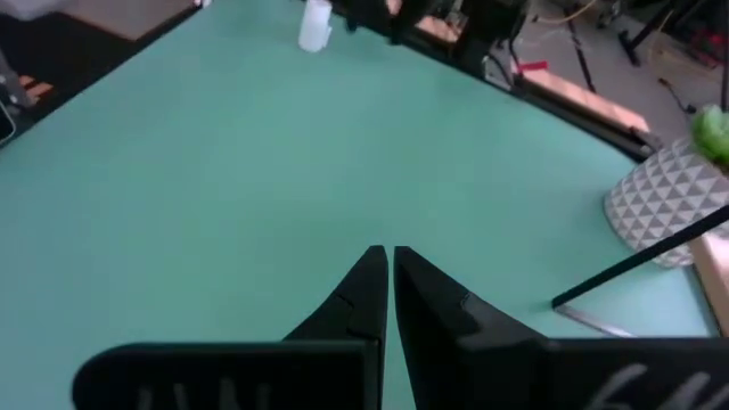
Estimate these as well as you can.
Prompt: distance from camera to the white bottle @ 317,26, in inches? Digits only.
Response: 18.6

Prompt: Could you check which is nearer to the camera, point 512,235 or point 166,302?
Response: point 166,302

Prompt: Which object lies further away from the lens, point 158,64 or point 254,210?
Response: point 158,64

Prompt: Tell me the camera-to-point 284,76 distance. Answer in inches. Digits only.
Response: 17.5

